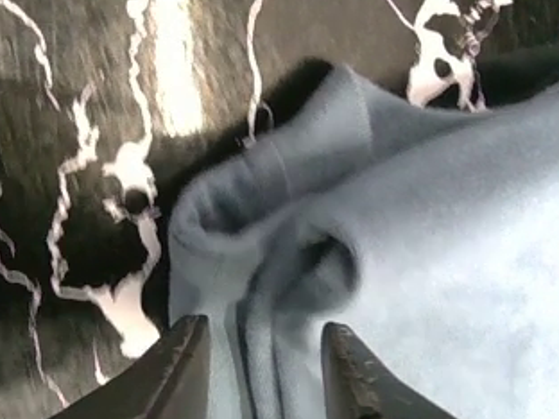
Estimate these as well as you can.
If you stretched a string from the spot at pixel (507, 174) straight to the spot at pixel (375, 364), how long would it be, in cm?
7.9 cm
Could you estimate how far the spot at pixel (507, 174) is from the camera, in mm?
171 mm
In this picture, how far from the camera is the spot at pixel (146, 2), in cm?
12.5 cm
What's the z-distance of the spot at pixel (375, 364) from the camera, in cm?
11.2 cm
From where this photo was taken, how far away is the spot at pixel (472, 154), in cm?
16.8 cm
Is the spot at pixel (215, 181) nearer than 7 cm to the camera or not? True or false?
false
